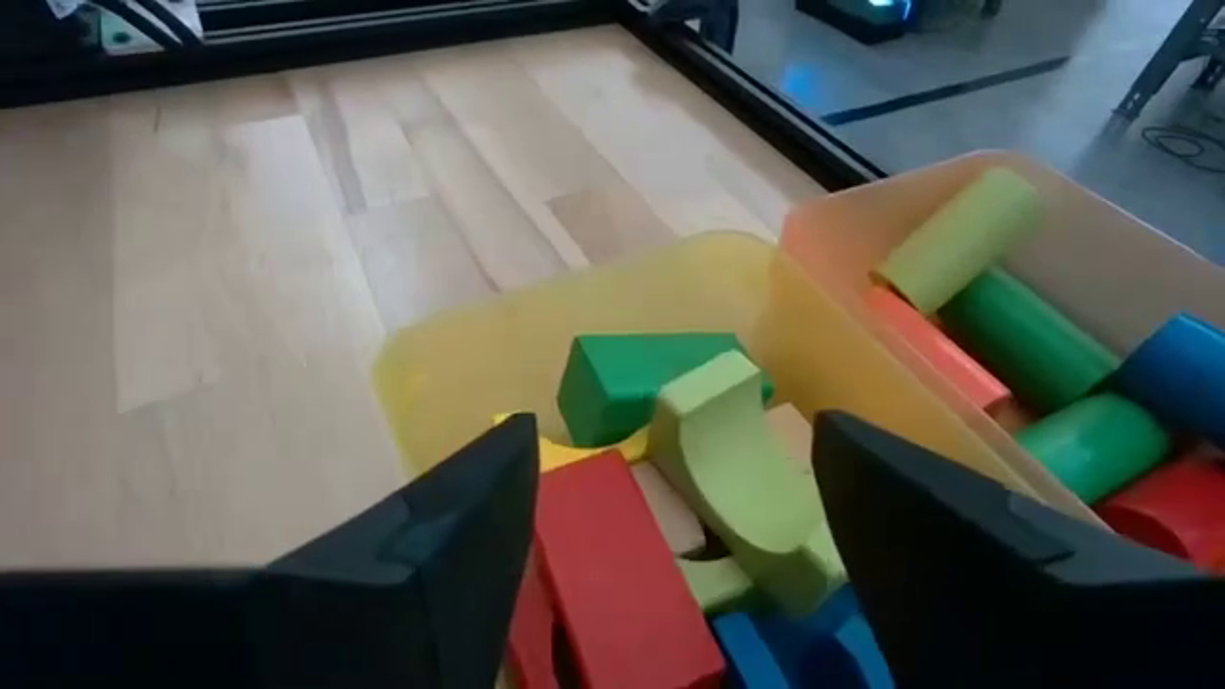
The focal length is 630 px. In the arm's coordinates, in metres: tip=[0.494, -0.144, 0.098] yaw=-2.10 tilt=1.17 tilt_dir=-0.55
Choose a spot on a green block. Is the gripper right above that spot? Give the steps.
Green block: pixel (642, 374)
Going straight down, the gripper lands at: (644, 587)
Error right in the picture ~ 0.001 m
Error up in the picture ~ 0.061 m
Picture right, in the arm's axes = (cos(yaw), sin(yaw)) = (cos(-2.10), sin(-2.10)) = (-0.505, -0.863)
Picture up, in the arm's axes = (-sin(yaw), cos(yaw)) = (0.863, -0.505)
Move = error right * picture right + error up * picture up = 0.001 * (-0.505, -0.863) + 0.061 * (0.863, -0.505) = (0.052, -0.032) m
Target = tip + move = (0.494, -0.144) + (0.052, -0.032) = (0.546, -0.176) m
Distance to move = sqrt(0.052**2 + (-0.032)**2) = 0.061 m
Lined up (within 0.02 m)? 0.061 >= 0.02, so no
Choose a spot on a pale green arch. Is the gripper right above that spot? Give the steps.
Pale green arch: pixel (737, 469)
Going straight down, the gripper lands at: (644, 587)
Error right in the picture ~ 0.026 m
Error up in the picture ~ 0.031 m
Picture right, in the arm's axes = (cos(yaw), sin(yaw)) = (cos(-2.10), sin(-2.10)) = (-0.505, -0.863)
Picture up, in the arm's axes = (-sin(yaw), cos(yaw)) = (0.863, -0.505)
Move = error right * picture right + error up * picture up = 0.026 * (-0.505, -0.863) + 0.031 * (0.863, -0.505) = (0.014, -0.038) m
Target = tip + move = (0.494, -0.144) + (0.014, -0.038) = (0.508, -0.182) m
Distance to move = sqrt(0.014**2 + (-0.038)**2) = 0.040 m
Lined up (within 0.02 m)? 0.040 >= 0.02, so no
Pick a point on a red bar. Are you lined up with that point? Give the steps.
Red bar: pixel (613, 577)
Going straight down, the gripper lands at: (644, 587)
Error right in the picture ~ -0.007 m
Error up in the picture ~ 0.003 m
Picture right, in the arm's axes = (cos(yaw), sin(yaw)) = (cos(-2.10), sin(-2.10)) = (-0.505, -0.863)
Picture up, in the arm's axes = (-sin(yaw), cos(yaw)) = (0.863, -0.505)
Move = error right * picture right + error up * picture up = -0.007 * (-0.505, -0.863) + 0.003 * (0.863, -0.505) = (0.006, 0.005) m
Target = tip + move = (0.494, -0.144) + (0.006, 0.005) = (0.500, -0.139) m
Distance to move = sqrt(0.006**2 + 0.005**2) = 0.008 m
Lined up (within 0.02 m)? 0.008 < 0.02, so yes
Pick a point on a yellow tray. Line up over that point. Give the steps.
Yellow tray: pixel (462, 345)
Going straight down, the gripper lands at: (644, 587)
Error right in the picture ~ -0.050 m
Error up in the picture ~ 0.059 m
Picture right, in the arm's axes = (cos(yaw), sin(yaw)) = (cos(-2.10), sin(-2.10)) = (-0.505, -0.863)
Picture up, in the arm's axes = (-sin(yaw), cos(yaw)) = (0.863, -0.505)
Move = error right * picture right + error up * picture up = -0.050 * (-0.505, -0.863) + 0.059 * (0.863, -0.505) = (0.076, 0.013) m
Target = tip + move = (0.494, -0.144) + (0.076, 0.013) = (0.570, -0.131) m
Distance to move = sqrt(0.076**2 + 0.013**2) = 0.077 m
Lined up before the move (within 0.02 m)? 0.077 >= 0.02, so no
